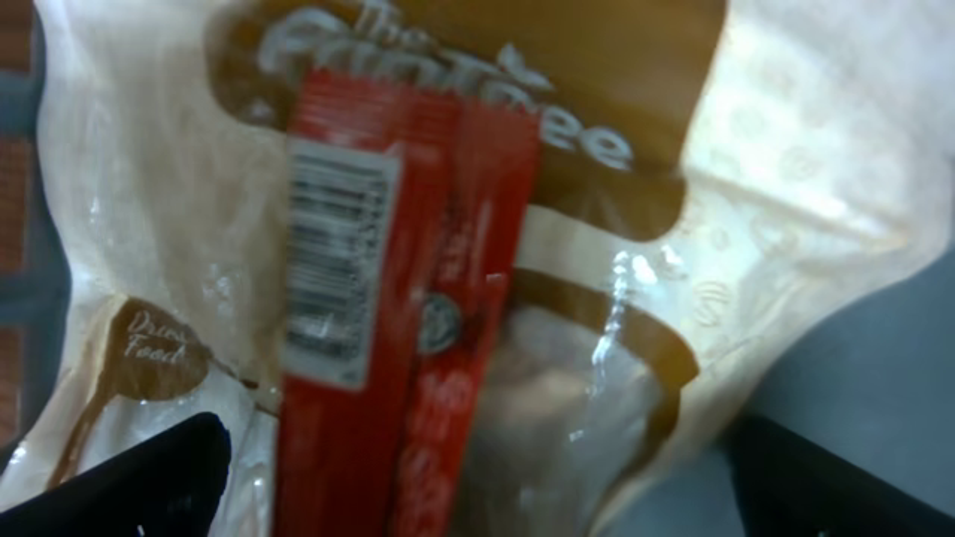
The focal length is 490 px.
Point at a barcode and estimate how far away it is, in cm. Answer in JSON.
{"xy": [343, 178], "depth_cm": 6.2}
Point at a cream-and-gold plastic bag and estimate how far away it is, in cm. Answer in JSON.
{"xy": [743, 193], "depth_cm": 7.3}
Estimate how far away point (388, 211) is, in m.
0.061
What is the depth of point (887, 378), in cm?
8.8
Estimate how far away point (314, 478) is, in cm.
7.0
